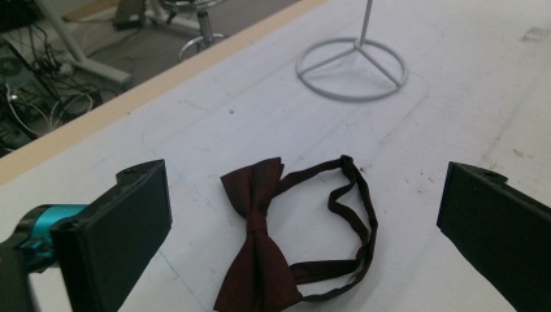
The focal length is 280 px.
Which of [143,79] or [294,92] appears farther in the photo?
[143,79]

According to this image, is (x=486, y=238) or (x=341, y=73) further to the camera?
(x=341, y=73)

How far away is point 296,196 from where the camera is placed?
0.242 m

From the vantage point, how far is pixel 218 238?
0.222 m

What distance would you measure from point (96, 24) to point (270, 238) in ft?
7.783

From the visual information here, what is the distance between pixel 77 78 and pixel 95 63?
13.5 centimetres

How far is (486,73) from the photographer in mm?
338

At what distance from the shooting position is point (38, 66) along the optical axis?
4.967ft

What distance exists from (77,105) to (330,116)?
148.2cm

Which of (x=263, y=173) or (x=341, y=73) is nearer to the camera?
(x=263, y=173)

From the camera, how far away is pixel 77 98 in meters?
1.373

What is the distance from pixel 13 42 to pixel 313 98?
2276 millimetres

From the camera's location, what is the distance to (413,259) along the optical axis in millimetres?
204

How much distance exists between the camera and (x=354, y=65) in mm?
363

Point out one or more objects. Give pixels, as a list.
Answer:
- bow tie [260, 245]

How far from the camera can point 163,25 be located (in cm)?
189.5

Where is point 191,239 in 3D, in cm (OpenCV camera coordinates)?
(-6.6, 6.6, 22.3)

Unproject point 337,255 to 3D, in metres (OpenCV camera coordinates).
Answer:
(0.046, 0.074, 0.209)
